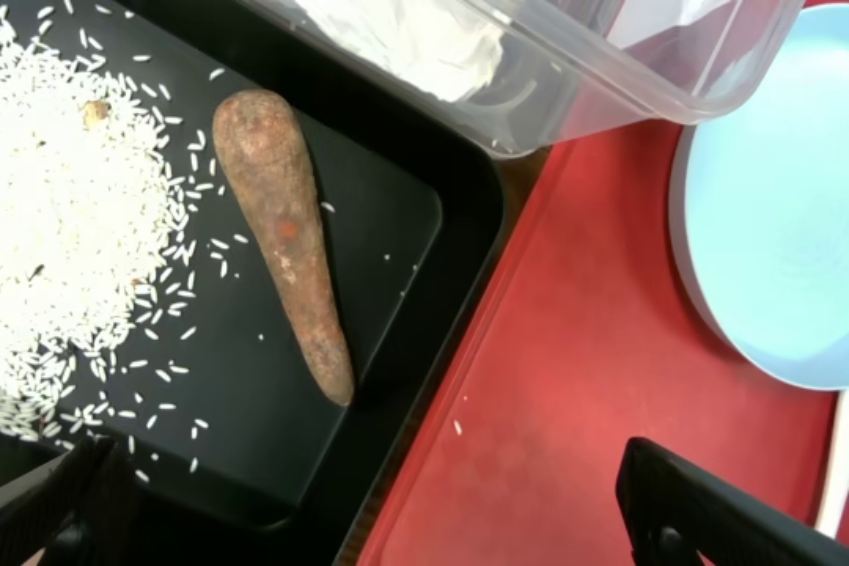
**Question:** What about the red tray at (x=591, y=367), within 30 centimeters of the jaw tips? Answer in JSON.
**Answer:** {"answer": true}

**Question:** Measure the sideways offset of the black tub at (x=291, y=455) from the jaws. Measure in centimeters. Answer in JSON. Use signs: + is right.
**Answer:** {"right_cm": -3.4}

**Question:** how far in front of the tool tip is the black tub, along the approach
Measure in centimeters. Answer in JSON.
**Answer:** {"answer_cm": 9.1}

